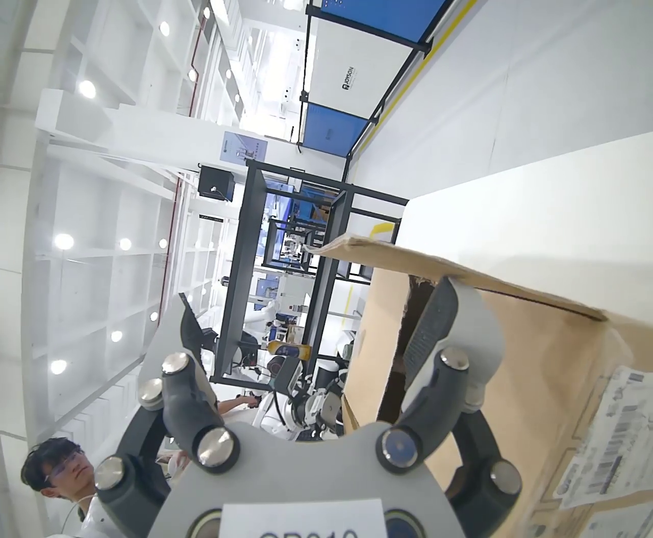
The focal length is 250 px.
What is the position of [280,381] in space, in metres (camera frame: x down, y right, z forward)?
(0.201, -0.071, 0.441)

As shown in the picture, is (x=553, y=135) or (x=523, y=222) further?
(x=553, y=135)

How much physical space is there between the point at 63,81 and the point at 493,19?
439.0cm

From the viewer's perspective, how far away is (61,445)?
0.807 meters

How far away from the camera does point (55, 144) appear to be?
293.3 centimetres

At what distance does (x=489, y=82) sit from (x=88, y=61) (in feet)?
14.212

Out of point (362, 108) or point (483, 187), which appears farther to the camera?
point (362, 108)

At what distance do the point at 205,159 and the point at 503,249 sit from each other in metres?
4.101

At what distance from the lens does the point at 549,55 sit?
89.2cm

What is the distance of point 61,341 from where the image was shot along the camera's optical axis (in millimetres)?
3329

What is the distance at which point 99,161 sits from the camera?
347.2 centimetres

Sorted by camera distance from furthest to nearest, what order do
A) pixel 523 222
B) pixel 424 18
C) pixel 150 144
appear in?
pixel 150 144 → pixel 424 18 → pixel 523 222

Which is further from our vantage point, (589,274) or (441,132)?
(441,132)

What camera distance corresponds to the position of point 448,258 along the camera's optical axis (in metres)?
0.486

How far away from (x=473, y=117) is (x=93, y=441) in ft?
19.139

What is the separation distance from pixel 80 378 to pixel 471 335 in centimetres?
555.1

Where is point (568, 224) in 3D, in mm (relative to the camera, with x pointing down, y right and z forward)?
(-50, 278, 256)

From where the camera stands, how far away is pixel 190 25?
12.468 feet

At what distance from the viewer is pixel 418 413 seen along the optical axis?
6.5 cm

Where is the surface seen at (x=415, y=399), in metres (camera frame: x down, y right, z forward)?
(0.037, 0.027, 0.070)

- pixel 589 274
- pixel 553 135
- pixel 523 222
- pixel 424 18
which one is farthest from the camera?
pixel 424 18

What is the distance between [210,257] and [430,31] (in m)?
5.441

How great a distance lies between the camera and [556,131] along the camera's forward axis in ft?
2.697
